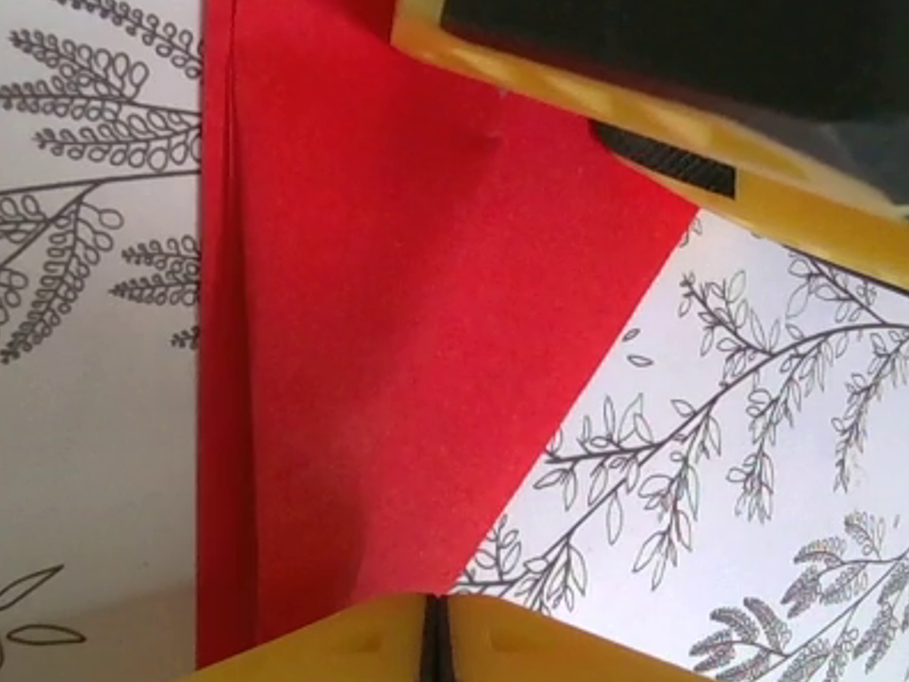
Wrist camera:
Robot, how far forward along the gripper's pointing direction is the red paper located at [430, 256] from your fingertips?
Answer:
Something like 3.3 centimeters.
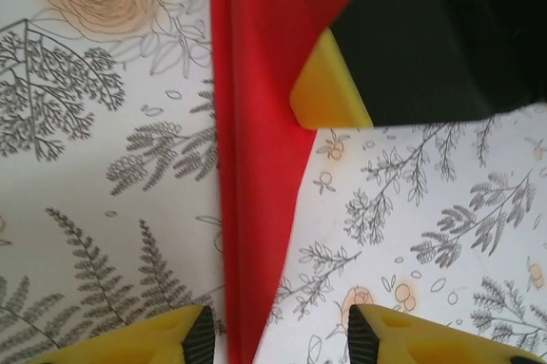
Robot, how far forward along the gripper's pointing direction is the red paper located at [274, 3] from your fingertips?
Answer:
Something like 11.1 centimeters.
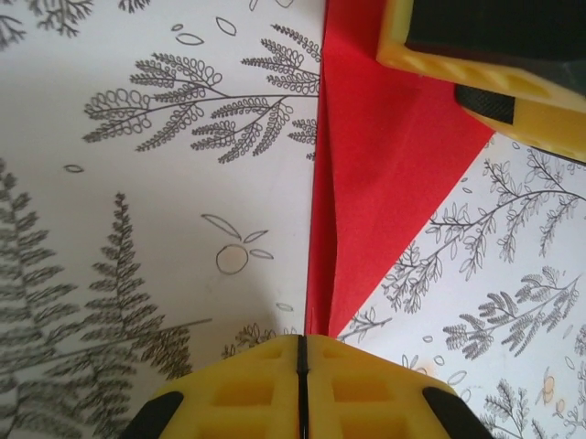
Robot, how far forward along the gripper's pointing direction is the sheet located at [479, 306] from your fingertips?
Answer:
Something like 4.7 centimeters.
